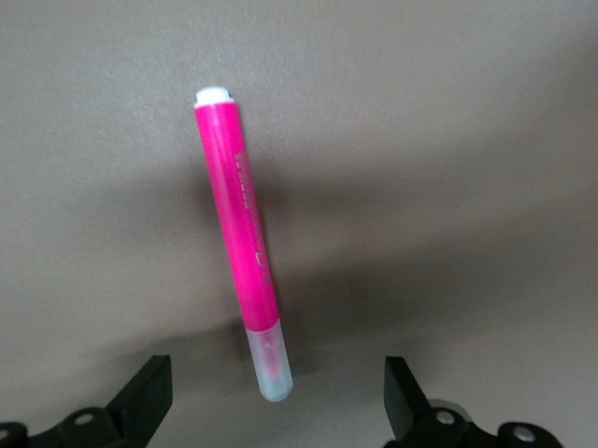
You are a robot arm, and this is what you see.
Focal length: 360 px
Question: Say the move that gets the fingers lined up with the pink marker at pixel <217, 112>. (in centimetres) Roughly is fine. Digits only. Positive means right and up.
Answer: -2, 11

